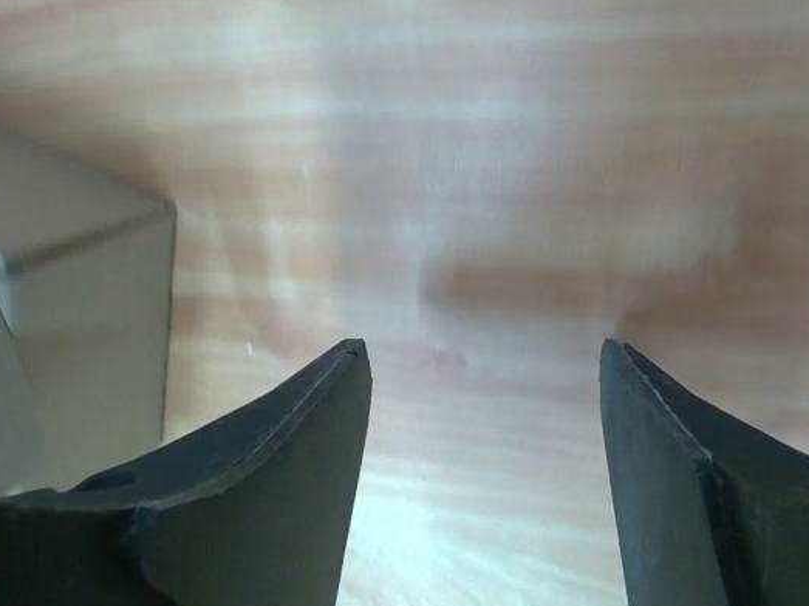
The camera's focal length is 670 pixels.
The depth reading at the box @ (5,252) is 5.4 inches.
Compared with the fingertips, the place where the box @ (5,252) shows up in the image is higher.
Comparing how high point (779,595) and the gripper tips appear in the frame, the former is lower.
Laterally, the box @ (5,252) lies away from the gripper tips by 3.7 inches to the left.
